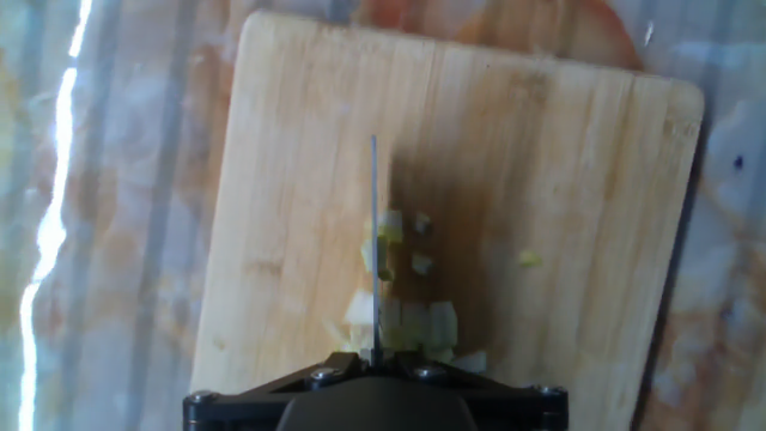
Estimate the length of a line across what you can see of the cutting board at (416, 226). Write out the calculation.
True size ≈ 23.4 cm
Opposite edges: (218, 199), (667, 262)
Size in pixels = sqrt((667 - 218)^2 + (262 - 199)^2) = 453 px
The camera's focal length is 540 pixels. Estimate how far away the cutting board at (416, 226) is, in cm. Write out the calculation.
Distance = focal length * true size / size in pixels = 540 * 23.4 / 453 = 27.9 cm
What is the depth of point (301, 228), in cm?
28.1
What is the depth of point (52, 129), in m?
0.296
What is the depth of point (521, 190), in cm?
27.7
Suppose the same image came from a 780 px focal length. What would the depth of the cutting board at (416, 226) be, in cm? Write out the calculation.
Distance = focal length * true size / size in pixels = 780 * 23.4 / 453 = 40.3 cm
